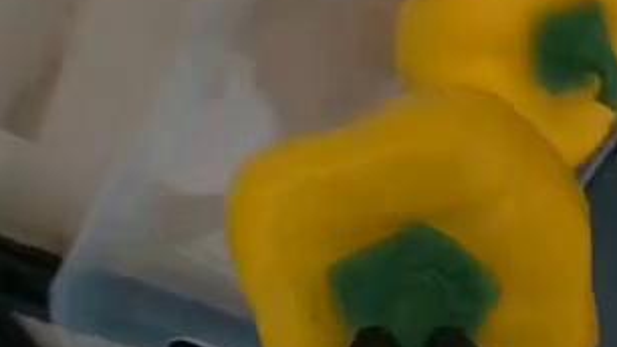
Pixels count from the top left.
> Tell me the distance from the camera to the spot at (200, 218).
A) 0.431 m
B) 0.283 m
B
> distance the spot at (261, 105) and the spot at (3, 118)
A) 0.099 m
B) 0.068 m
A
> Determine whether the spot at (59, 1) is positioned at a distance of less than 0.2 m from the camera.
A) Yes
B) No
B
